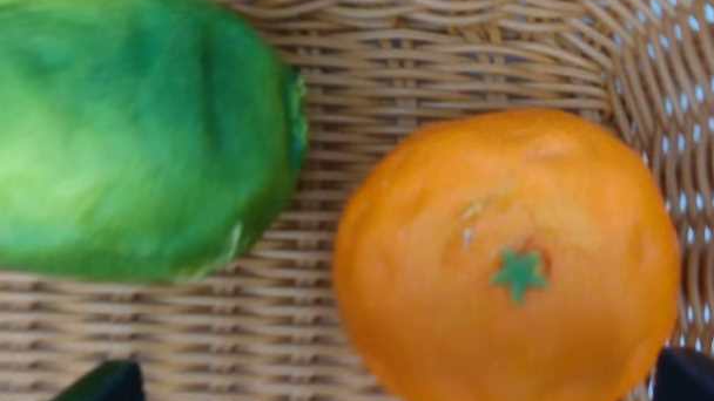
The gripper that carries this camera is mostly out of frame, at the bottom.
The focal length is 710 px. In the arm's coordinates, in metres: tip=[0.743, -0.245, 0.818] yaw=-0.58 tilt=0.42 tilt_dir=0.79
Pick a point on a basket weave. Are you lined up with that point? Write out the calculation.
Basket weave: pixel (386, 31)
Going straight down, the gripper lands at: (382, 356)
Offset right in the image ≈ 0.006 m
Offset up in the image ≈ 0.082 m
Image right, in the arm's axes = (cos(yaw), sin(yaw)) = (cos(-0.58), sin(-0.58)) = (0.836, -0.548)
Image up, in the arm's axes = (-sin(yaw), cos(yaw)) = (0.548, 0.836)
Move = offset right × image right + offset up × image up = 0.006 × (0.836, -0.548) + 0.082 × (0.548, 0.836) = (0.050, 0.065) m
New position = tip + move = (0.743, -0.245) + (0.050, 0.065) = (0.793, -0.180) m
Length of the move = √(0.050² + 0.065²) = 0.082 m
Lined up (within 0.02 m)? 0.082 ≥ 0.02, so no
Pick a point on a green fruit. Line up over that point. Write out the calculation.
Green fruit: pixel (140, 130)
Going straight down, the gripper lands at: (382, 356)
Offset right in the image ≈ -0.047 m
Offset up in the image ≈ 0.047 m
Image right, in the arm's axes = (cos(yaw), sin(yaw)) = (cos(-0.58), sin(-0.58)) = (0.836, -0.548)
Image up, in the arm's axes = (-sin(yaw), cos(yaw)) = (0.548, 0.836)
Move = offset right × image right + offset up × image up = -0.047 × (0.836, -0.548) + 0.047 × (0.548, 0.836) = (-0.014, 0.065) m
New position = tip + move = (0.743, -0.245) + (-0.014, 0.065) = (0.729, -0.180) m
Length of the move = √((-0.014)² + 0.065²) = 0.066 m
Lined up already (within 0.02 m)? 0.066 ≥ 0.02, so no
